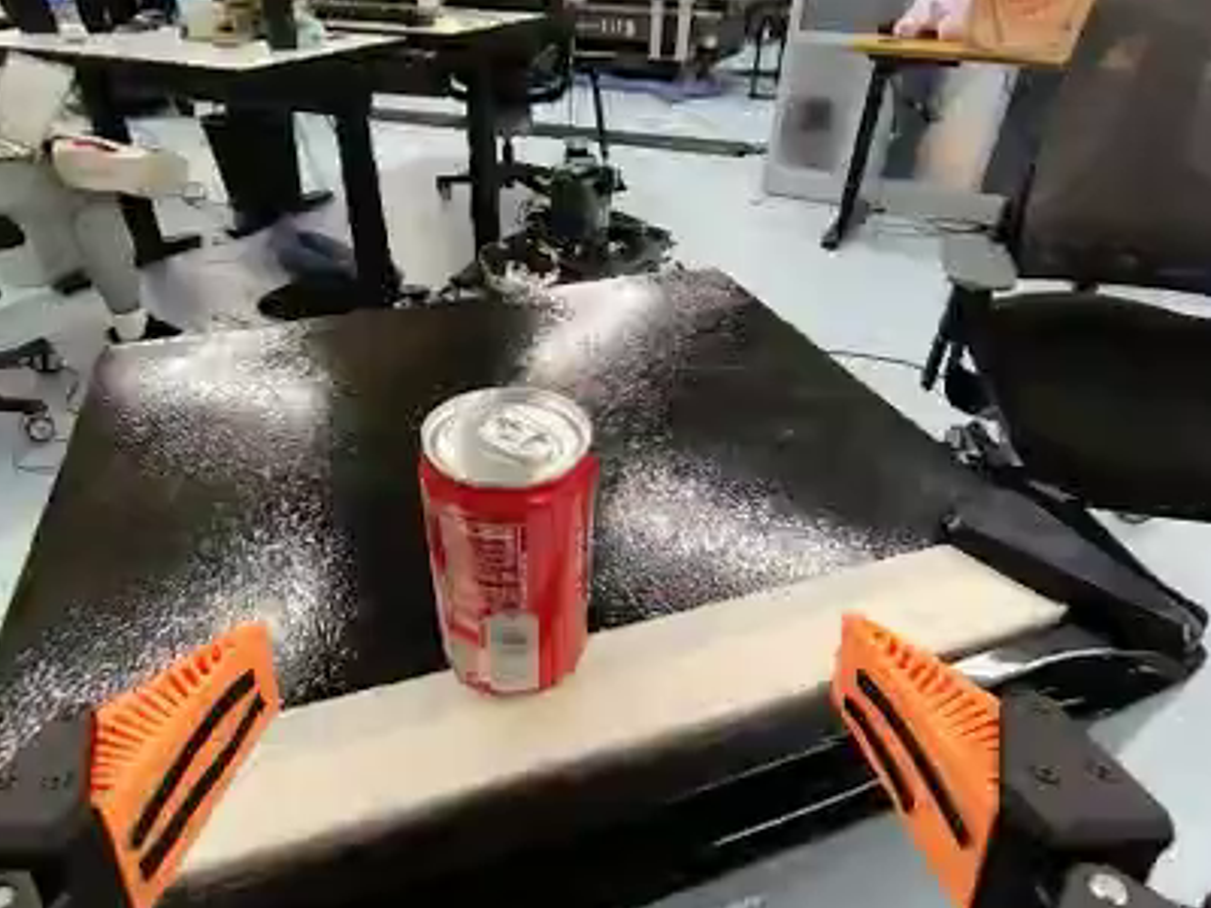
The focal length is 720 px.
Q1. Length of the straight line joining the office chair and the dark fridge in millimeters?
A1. 1497 millimetres.

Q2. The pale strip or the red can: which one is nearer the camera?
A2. The red can.

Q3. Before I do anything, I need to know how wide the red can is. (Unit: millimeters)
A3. 53 millimetres.

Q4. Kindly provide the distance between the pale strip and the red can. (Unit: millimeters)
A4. 99 millimetres.

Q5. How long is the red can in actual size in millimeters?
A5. 110 millimetres.

